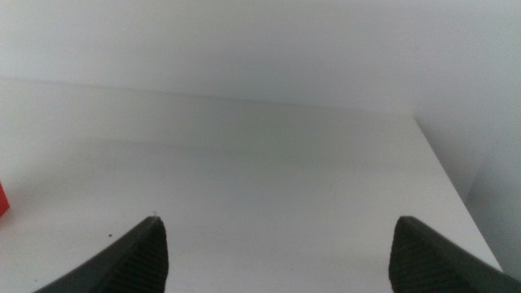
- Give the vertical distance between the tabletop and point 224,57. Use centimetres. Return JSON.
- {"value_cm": 6.4}
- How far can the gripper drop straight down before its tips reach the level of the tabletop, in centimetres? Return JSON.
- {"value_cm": 17.8}
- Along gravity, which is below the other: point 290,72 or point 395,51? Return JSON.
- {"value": "point 290,72"}
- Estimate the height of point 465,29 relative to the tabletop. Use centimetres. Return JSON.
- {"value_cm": 15.2}
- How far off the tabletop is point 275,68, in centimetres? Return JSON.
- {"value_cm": 5.7}
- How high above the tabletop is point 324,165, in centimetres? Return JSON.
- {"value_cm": 0.0}
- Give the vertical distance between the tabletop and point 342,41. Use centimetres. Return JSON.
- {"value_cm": 11.3}
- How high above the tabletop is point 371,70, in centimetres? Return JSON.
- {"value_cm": 7.2}
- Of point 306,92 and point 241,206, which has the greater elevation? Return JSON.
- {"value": "point 306,92"}
